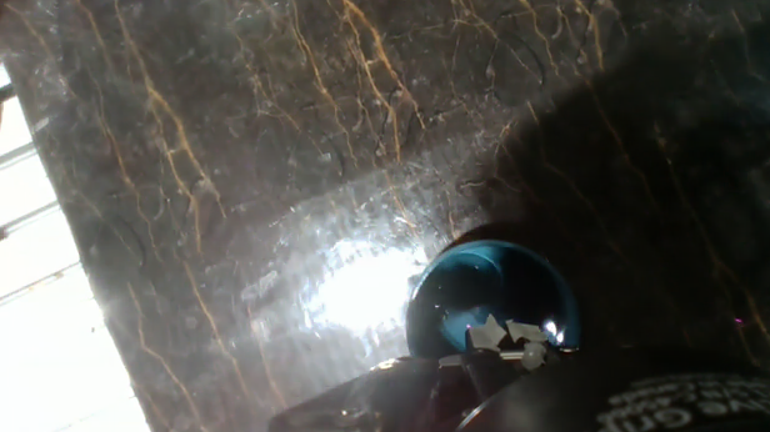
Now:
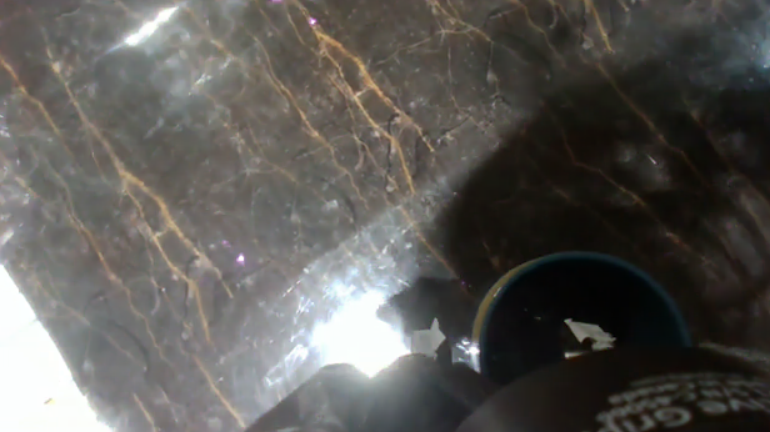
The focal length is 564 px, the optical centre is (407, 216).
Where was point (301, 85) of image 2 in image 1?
[321, 44]
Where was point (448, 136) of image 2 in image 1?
[439, 117]
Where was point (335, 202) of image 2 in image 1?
[329, 155]
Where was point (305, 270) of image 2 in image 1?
[291, 208]
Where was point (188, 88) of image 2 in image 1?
[221, 25]
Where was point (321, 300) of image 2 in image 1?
[300, 237]
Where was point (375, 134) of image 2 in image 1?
[377, 102]
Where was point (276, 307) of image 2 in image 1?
[261, 235]
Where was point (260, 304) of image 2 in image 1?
[248, 229]
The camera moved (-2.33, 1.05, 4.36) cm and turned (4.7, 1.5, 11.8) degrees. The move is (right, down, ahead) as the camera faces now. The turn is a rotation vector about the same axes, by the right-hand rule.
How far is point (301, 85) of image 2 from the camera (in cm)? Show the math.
In image 1: (321, 44)
Lens distortion: small
Corrected for the turn = (321, 44) rotated by (-4.7, -1.5, -11.8) degrees = (280, 115)
Disparity in y = 115 - 85 = 30 px
Pixels from centre = 115 - 216 = -101 px
Depth = (focal length × move down - pixels from centre × move ahead) / disparity = (564 × 1.05 - (-101) × 4.36) / 30 = (592.2 - (-440.36)) / 30 = 1032.56 / 30 = 34.4 cm
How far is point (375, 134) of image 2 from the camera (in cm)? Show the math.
In image 1: (377, 102)
Lens distortion: small
Corrected for the turn = (377, 102) rotated by (-4.7, -1.5, -11.8) degrees = (345, 159)
Disparity in x = 345 - 375 = -30 px
Pixels from centre = 345 - 407 = -62 px
Depth = (focal length × move right - pixels from centre × move ahead) / disparity = (564 × (-2.33) - (-62) × 4.36) / (-30) = (-1314.12 - (-270.32)) / (-30) = -1043.8 / (-30) = 34.8 cm
